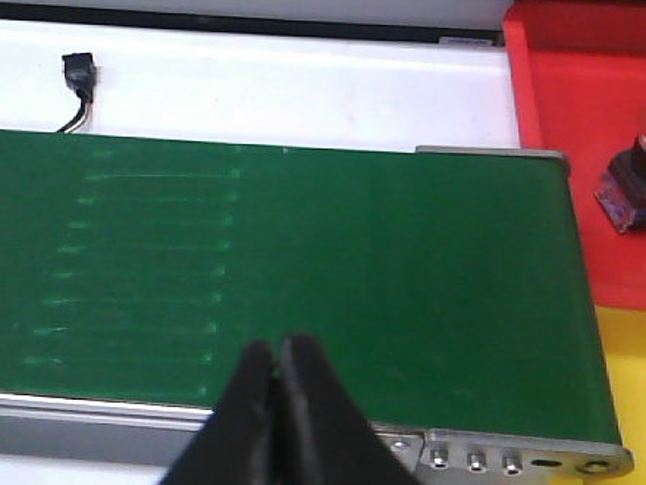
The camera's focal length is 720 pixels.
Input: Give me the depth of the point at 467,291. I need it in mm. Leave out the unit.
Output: 335
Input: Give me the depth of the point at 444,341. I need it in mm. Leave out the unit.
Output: 320
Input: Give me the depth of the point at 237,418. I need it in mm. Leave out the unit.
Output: 88
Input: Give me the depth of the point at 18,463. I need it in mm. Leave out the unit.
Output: 351
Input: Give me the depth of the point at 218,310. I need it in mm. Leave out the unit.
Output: 325
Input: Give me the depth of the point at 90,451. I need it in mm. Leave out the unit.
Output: 340
